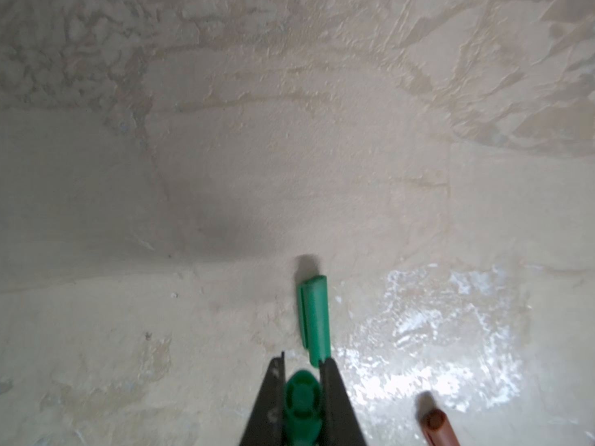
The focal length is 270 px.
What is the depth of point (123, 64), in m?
0.126
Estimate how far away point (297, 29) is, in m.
0.129
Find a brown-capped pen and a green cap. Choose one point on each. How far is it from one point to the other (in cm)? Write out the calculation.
Brown-capped pen: at (437, 430), depth ~ 14.2 cm
Green cap: at (312, 290), depth ~ 13.2 cm
Difference across the image ~ 9.7 cm
Depth difference = 14.2 - 13.2 = 1.0 cm
Total distance = sqrt(difference across the image**2 + depth difference**2) = sqrt(9.7**2 + 1.0**2) = 9.8 cm
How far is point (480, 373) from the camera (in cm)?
14.8
